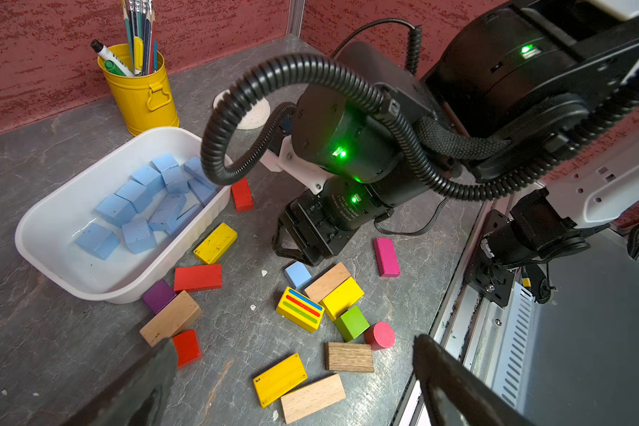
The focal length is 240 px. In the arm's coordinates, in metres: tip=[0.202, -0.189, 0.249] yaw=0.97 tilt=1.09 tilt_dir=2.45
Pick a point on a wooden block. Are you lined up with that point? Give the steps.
Wooden block: pixel (324, 392)
Going straight down, the gripper lands at: (262, 376)
Error right in the image ≈ 0.073 m
Error up in the image ≈ -0.015 m
Image right, in the arm's axes = (cos(yaw), sin(yaw)) = (cos(0.97), sin(0.97)) = (0.565, 0.825)
Image up, in the arm's axes = (-sin(yaw), cos(yaw)) = (-0.825, 0.565)
Move = error right × image right + error up × image up = 0.073 × (0.565, 0.825) + (-0.015) × (-0.825, 0.565) = (0.054, 0.052) m
New position = tip + move = (0.202, -0.189) + (0.054, 0.052) = (0.256, -0.137) m
Distance to move = √(0.054² + 0.052²) = 0.075 m
Lined up (within 0.02 m)? 0.075 ≥ 0.02, so no
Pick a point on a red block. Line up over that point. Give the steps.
Red block: pixel (198, 278)
Going straight down, the gripper lands at: (262, 376)
Error right in the image ≈ -0.094 m
Error up in the image ≈ 0.103 m
Image right, in the arm's axes = (cos(yaw), sin(yaw)) = (cos(0.97), sin(0.97)) = (0.565, 0.825)
Image up, in the arm's axes = (-sin(yaw), cos(yaw)) = (-0.825, 0.565)
Move = error right × image right + error up × image up = -0.094 × (0.565, 0.825) + 0.103 × (-0.825, 0.565) = (-0.138, -0.019) m
New position = tip + move = (0.202, -0.189) + (-0.138, -0.019) = (0.064, -0.208) m
Distance to move = √((-0.138)² + (-0.019)²) = 0.139 m
Lined up before the move (within 0.02 m)? 0.139 ≥ 0.02, so no
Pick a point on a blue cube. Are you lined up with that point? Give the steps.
Blue cube: pixel (96, 241)
Going straight down, the gripper lands at: (262, 376)
Error right in the image ≈ -0.224 m
Error up in the image ≈ 0.135 m
Image right, in the arm's axes = (cos(yaw), sin(yaw)) = (cos(0.97), sin(0.97)) = (0.565, 0.825)
Image up, in the arm's axes = (-sin(yaw), cos(yaw)) = (-0.825, 0.565)
Move = error right × image right + error up × image up = -0.224 × (0.565, 0.825) + 0.135 × (-0.825, 0.565) = (-0.238, -0.109) m
New position = tip + move = (0.202, -0.189) + (-0.238, -0.109) = (-0.036, -0.298) m
Distance to move = √((-0.238)² + (-0.109)²) = 0.262 m
Lined up (within 0.02 m)? 0.262 ≥ 0.02, so no
